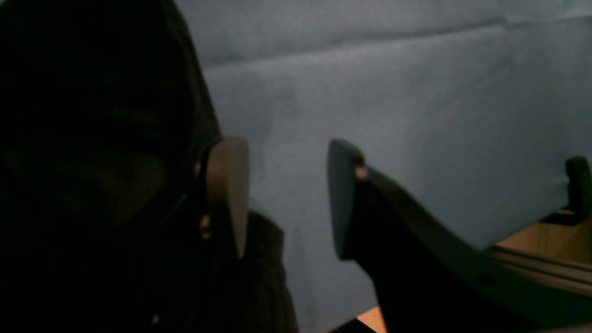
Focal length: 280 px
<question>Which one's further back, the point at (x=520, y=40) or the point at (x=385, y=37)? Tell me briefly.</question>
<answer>It's the point at (x=520, y=40).</answer>
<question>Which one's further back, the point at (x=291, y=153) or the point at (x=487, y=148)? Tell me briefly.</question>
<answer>It's the point at (x=487, y=148).</answer>
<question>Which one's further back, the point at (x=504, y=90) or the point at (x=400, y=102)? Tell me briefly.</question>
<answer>It's the point at (x=504, y=90).</answer>
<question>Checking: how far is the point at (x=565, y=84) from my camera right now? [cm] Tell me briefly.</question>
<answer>It's roughly 26.6 cm from the lens.</answer>
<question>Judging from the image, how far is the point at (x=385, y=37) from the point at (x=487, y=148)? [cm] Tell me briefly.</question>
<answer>Looks like 12.0 cm.</answer>
